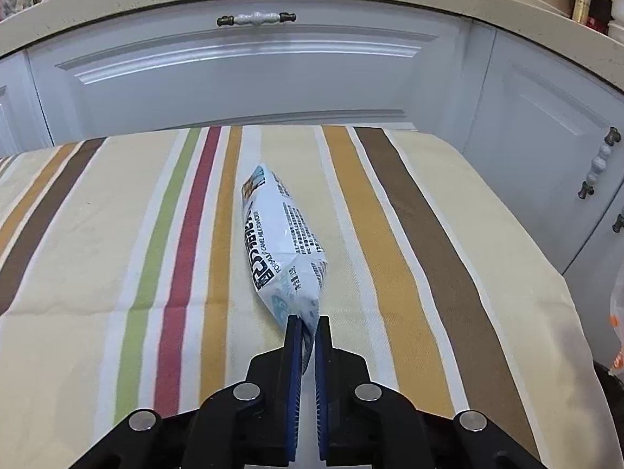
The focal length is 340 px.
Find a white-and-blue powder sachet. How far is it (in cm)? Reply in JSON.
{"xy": [282, 244], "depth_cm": 15.1}
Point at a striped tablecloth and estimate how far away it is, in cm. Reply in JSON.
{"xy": [37, 274], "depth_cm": 16.3}
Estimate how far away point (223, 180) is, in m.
0.236
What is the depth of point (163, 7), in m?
0.362
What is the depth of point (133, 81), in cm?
42.9
